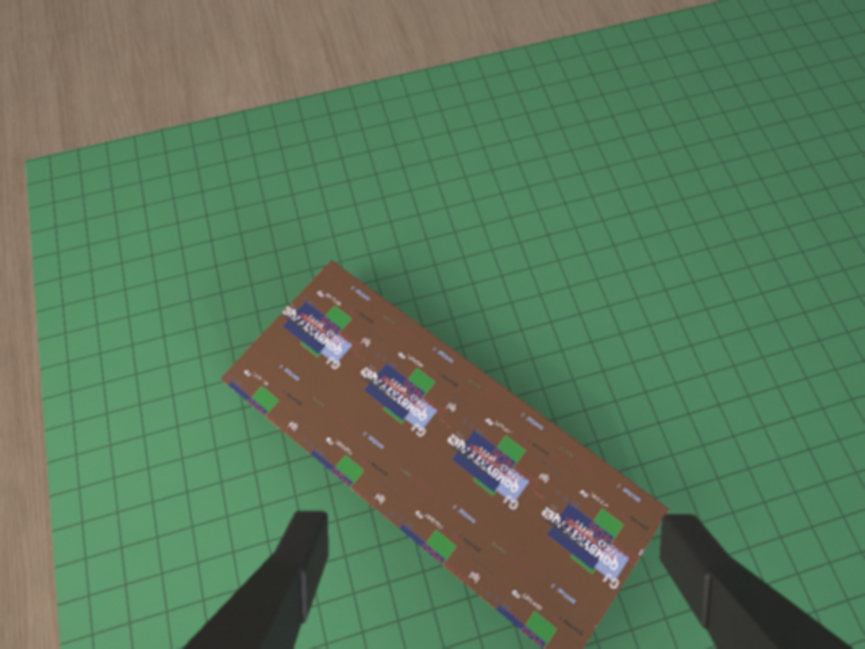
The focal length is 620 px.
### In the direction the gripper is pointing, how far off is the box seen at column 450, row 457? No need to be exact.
219 millimetres

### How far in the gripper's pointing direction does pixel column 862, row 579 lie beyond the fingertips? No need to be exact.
227 millimetres

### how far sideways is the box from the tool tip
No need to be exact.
6 millimetres left

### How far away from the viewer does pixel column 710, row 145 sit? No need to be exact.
476 millimetres

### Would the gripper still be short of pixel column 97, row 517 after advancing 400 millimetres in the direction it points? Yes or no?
No

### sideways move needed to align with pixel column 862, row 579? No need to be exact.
240 millimetres right

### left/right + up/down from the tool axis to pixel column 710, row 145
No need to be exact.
195 millimetres right, then 120 millimetres up

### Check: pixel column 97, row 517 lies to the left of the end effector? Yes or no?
Yes

